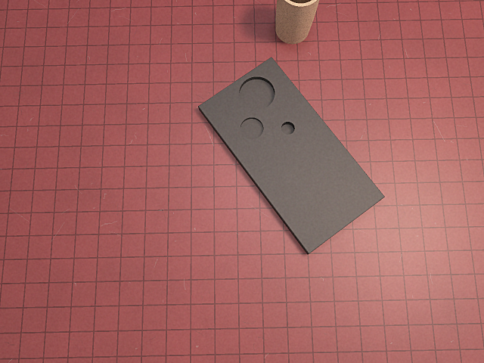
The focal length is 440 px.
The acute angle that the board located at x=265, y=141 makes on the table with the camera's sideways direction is 54°.
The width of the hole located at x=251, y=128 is 2 centimetres.
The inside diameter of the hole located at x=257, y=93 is 3 centimetres.
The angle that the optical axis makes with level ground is 77°.
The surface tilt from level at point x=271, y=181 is 0°.
